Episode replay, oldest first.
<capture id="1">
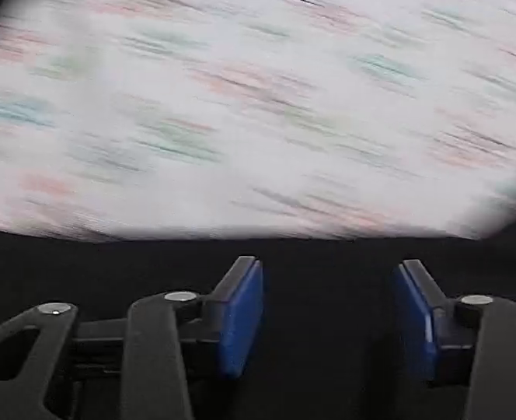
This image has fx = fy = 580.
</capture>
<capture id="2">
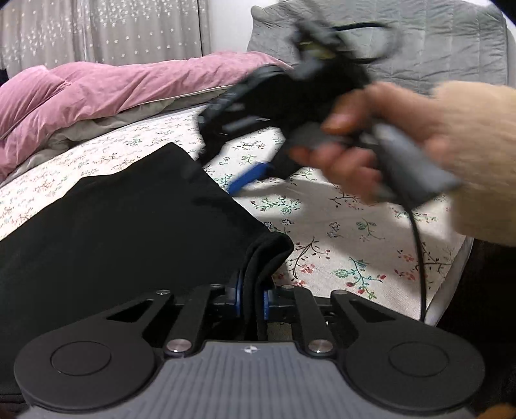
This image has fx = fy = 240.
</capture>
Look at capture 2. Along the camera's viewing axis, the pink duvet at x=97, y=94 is 21.6 inches out.
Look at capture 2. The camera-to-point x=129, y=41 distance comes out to 62.6 inches.
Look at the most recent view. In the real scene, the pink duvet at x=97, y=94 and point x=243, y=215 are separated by 26.9 inches, point to point.
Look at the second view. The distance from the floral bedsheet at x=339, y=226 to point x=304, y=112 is 4.2 inches.
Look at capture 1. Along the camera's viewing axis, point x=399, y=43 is 13.7 inches out.
